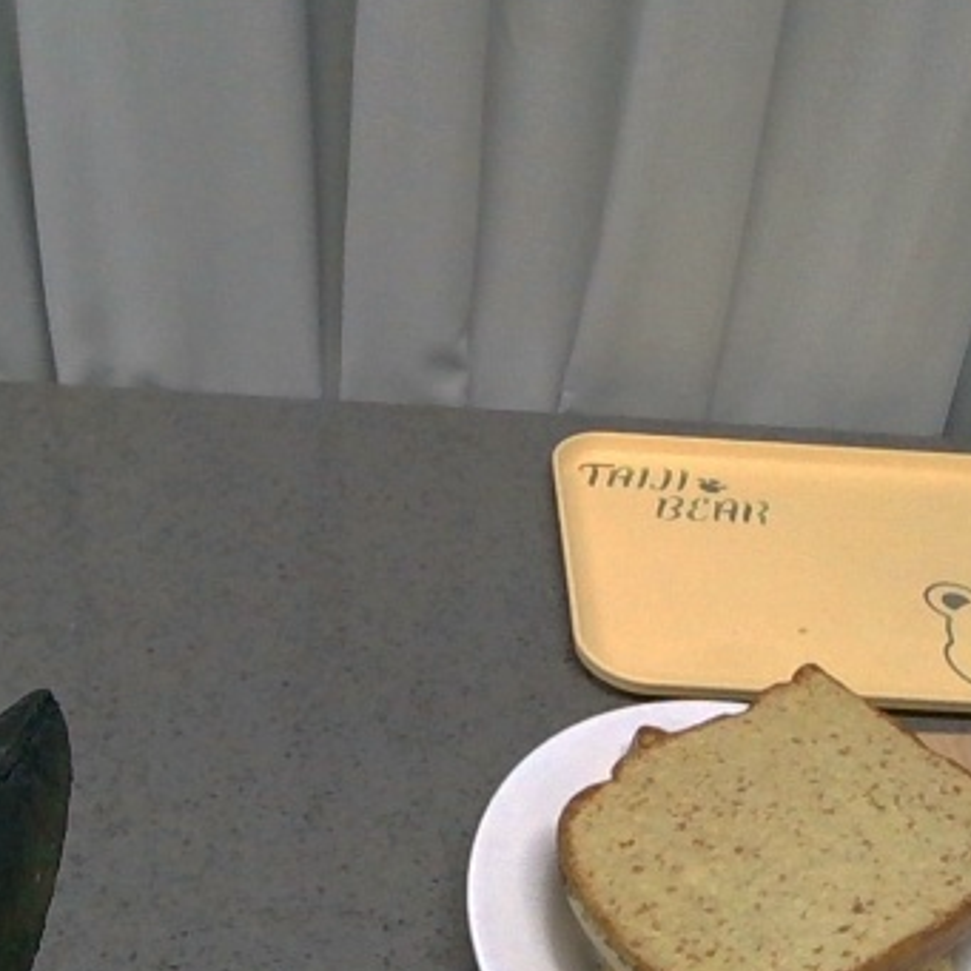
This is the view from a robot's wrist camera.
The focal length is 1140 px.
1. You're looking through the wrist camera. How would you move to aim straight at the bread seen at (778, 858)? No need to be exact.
Right by 10cm, down by 20cm.
